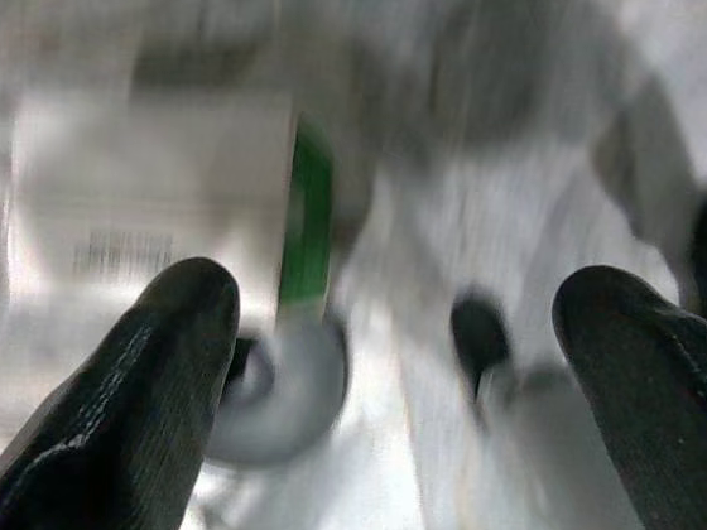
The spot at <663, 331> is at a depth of 7 centimeters.
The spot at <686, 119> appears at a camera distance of 55 centimeters.
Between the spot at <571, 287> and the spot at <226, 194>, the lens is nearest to the spot at <571, 287>.
